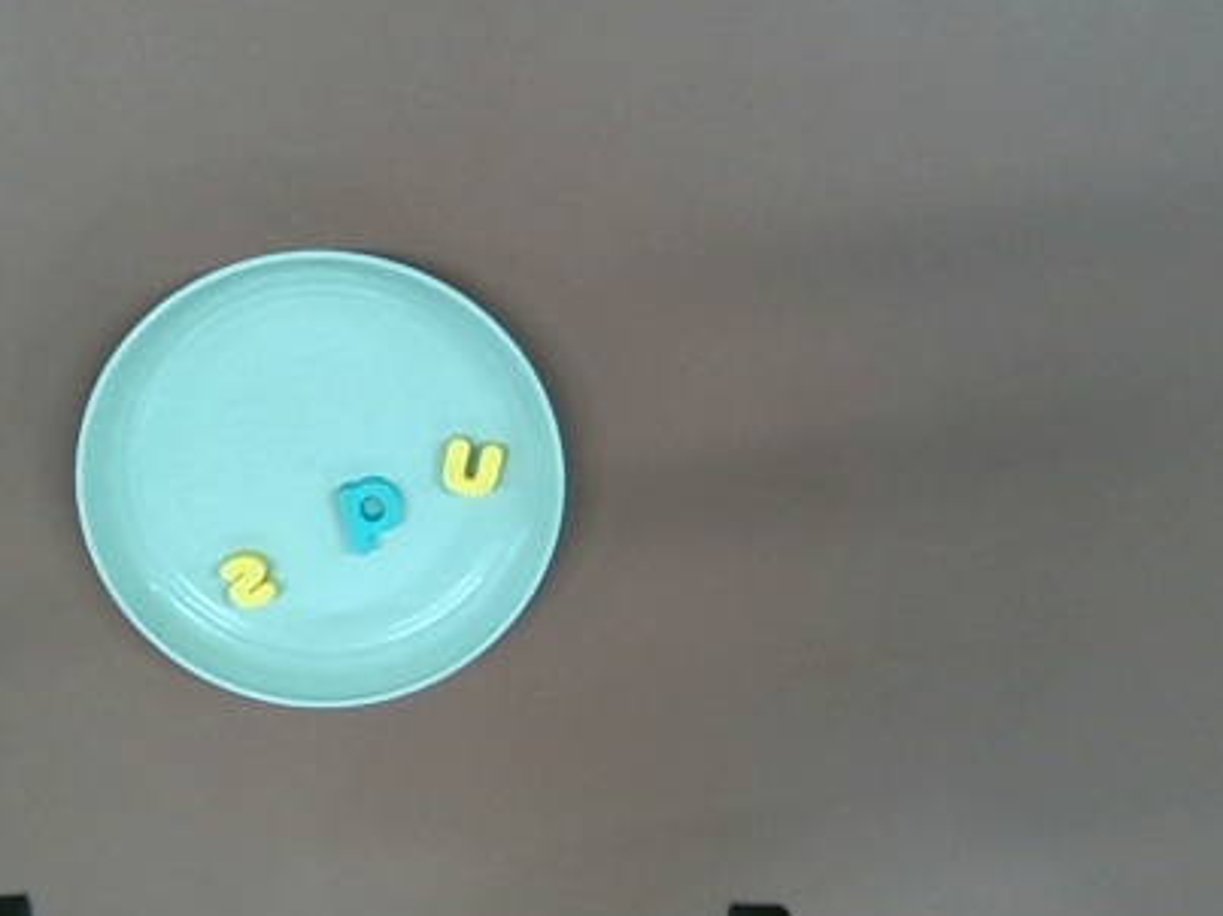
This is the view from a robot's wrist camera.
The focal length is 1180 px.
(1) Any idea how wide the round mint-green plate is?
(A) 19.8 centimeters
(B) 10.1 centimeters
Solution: (A)
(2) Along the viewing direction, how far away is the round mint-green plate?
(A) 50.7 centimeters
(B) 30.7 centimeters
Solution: (A)
